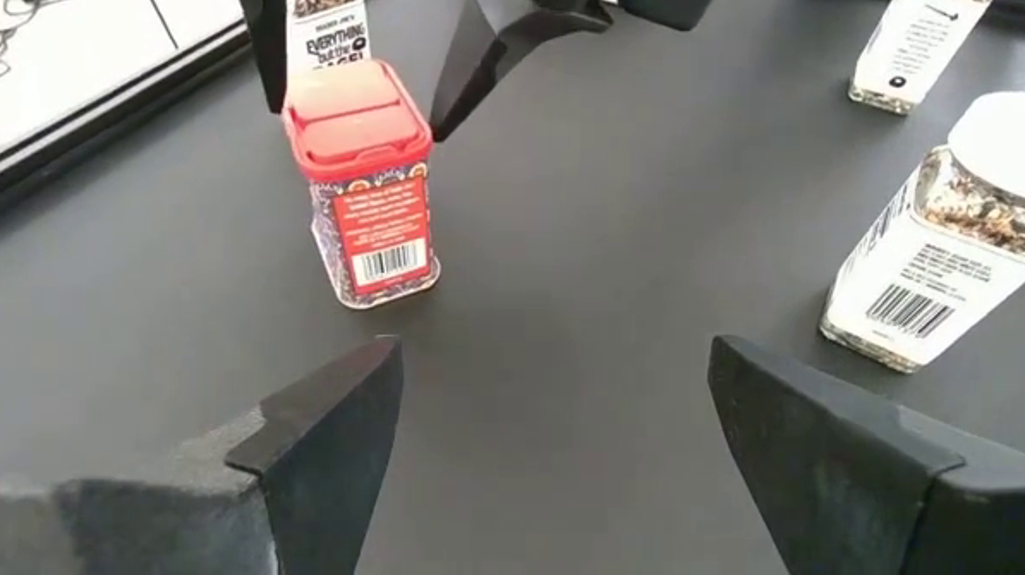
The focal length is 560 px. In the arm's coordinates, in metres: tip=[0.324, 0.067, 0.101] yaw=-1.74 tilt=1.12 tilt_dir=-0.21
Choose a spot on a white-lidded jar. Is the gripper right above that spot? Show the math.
White-lidded jar: pixel (950, 251)
Going straight down, the gripper lands at: (510, 546)
Error right in the image ≈ 0.149 m
Error up in the image ≈ 0.075 m
Image right, in the arm's axes = (cos(yaw), sin(yaw)) = (cos(-1.74), sin(-1.74)) = (-0.168, -0.986)
Image up, in the arm's axes = (-sin(yaw), cos(yaw)) = (0.986, -0.168)
Move = error right · image right + error up · image up = 0.149 · (-0.168, -0.986) + 0.075 · (0.986, -0.168) = (0.049, -0.160) m
Target = tip + move = (0.324, 0.067) + (0.049, -0.160) = (0.373, -0.093) m
Length of the move = √(0.049² + (-0.160)²) = 0.167 m
Lined up (within 0.02 m)? 0.167 ≥ 0.02, so no
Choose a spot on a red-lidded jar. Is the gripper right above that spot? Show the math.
Red-lidded jar: pixel (354, 122)
Going straight down, the gripper lands at: (510, 546)
Error right in the image ≈ -0.060 m
Error up in the image ≈ 0.110 m
Image right, in the arm's axes = (cos(yaw), sin(yaw)) = (cos(-1.74), sin(-1.74)) = (-0.168, -0.986)
Image up, in the arm's axes = (-sin(yaw), cos(yaw)) = (0.986, -0.168)
Move = error right · image right + error up · image up = -0.060 · (-0.168, -0.986) + 0.110 · (0.986, -0.168) = (0.119, 0.041) m
Target = tip + move = (0.324, 0.067) + (0.119, 0.041) = (0.443, 0.108) m
Length of the move = √(0.119² + 0.041²) = 0.126 m
Lined up (within 0.02 m)? 0.126 ≥ 0.02, so no
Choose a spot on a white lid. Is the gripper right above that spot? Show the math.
White lid: pixel (1000, 131)
Going straight down, the gripper lands at: (510, 546)
Error right in the image ≈ 0.152 m
Error up in the image ≈ 0.093 m
Image right, in the arm's axes = (cos(yaw), sin(yaw)) = (cos(-1.74), sin(-1.74)) = (-0.168, -0.986)
Image up, in the arm's axes = (-sin(yaw), cos(yaw)) = (0.986, -0.168)
Move = error right · image right + error up · image up = 0.152 · (-0.168, -0.986) + 0.093 · (0.986, -0.168) = (0.066, -0.165) m
Target = tip + move = (0.324, 0.067) + (0.066, -0.165) = (0.390, -0.098) m
Length of the move = √(0.066² + (-0.165)²) = 0.178 m
Lined up (within 0.02 m)? 0.178 ≥ 0.02, so no
